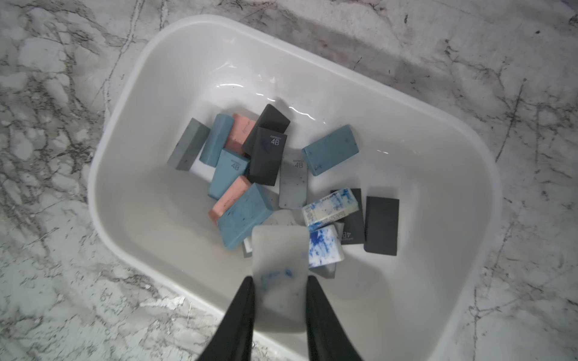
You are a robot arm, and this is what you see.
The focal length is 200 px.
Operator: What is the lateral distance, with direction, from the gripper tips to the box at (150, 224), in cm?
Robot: 10.4 cm left
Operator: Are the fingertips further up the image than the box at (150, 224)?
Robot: No
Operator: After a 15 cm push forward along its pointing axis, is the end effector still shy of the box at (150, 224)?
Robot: No
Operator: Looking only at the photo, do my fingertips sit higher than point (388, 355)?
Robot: Yes
